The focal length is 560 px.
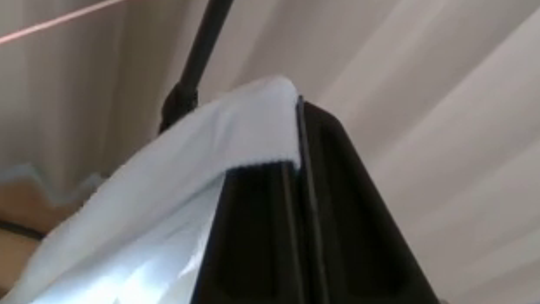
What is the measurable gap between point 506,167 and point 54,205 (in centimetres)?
98.6

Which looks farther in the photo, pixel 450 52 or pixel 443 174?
pixel 443 174

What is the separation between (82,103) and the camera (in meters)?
1.014

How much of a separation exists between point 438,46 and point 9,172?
3.373 ft

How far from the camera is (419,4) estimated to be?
0.689m

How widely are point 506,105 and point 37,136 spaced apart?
874 millimetres

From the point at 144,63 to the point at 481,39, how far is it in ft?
1.632

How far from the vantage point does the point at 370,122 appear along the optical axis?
922mm

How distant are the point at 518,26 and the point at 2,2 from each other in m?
0.725

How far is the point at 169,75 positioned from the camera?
861 mm

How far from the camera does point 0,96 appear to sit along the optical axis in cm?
104.0

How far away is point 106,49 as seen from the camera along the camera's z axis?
0.918 m

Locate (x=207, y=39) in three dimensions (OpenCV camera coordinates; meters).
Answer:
(-0.056, -0.101, 0.501)

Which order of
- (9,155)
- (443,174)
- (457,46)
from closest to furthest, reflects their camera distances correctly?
(457,46)
(443,174)
(9,155)

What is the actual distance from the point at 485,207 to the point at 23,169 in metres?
1.023

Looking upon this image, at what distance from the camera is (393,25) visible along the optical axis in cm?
71.9

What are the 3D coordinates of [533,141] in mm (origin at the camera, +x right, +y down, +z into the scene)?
(400, -16, 867)

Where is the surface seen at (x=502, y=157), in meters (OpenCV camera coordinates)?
(0.374, 0.008, 0.918)

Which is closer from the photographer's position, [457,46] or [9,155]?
[457,46]

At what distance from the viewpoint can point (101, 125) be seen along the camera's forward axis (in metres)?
1.124

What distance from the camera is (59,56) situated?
860mm

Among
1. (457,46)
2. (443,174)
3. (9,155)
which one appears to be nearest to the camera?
(457,46)
